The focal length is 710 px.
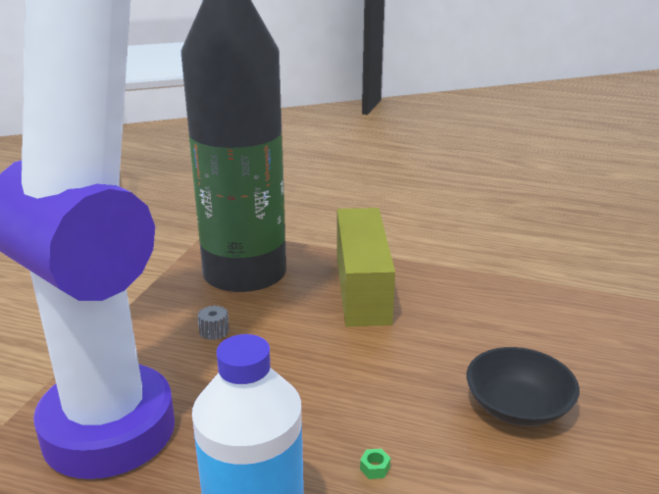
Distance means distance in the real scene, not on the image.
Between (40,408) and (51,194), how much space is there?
0.181 meters

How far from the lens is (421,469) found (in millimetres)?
518

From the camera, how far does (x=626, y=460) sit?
0.523 meters

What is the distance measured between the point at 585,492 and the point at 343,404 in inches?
7.68

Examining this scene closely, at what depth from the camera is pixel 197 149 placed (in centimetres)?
67.1

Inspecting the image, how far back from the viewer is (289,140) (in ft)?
9.579

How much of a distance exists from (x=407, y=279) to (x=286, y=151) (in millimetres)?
2119

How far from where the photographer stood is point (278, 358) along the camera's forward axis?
63.5 centimetres

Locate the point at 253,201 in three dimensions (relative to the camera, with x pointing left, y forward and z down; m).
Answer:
(0.072, 0.685, -0.043)

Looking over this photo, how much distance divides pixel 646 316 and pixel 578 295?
0.069m

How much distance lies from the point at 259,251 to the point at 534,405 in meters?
0.302

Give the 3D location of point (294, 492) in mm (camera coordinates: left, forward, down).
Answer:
(22, 447, 153)

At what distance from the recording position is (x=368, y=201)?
95.07 inches

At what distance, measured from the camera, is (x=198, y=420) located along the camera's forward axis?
0.420 metres

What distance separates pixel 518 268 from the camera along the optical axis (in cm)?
202.5

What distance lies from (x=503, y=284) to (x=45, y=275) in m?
0.466

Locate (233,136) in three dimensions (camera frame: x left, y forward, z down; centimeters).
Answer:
(8.6, 65.0, -9.9)

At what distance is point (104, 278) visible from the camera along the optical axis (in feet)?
1.486
